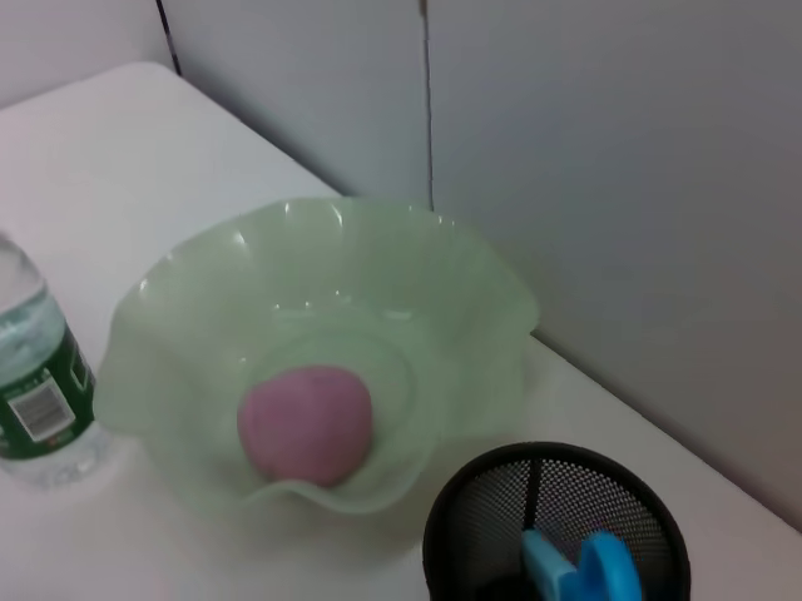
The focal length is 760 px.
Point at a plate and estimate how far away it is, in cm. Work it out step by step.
Pixel: (478, 301)
Opposite edges: (108, 340), (524, 367)
Size in pixels = sqrt((524 - 108)^2 + (367 - 340)^2) = 417 px
Physical size: about 21.0 cm
Distance = focal length * physical size / size in pixels = 760 * 21.0 / 417 = 38.3 cm
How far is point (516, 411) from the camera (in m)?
0.371
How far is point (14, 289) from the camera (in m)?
0.320
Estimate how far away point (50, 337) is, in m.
0.340
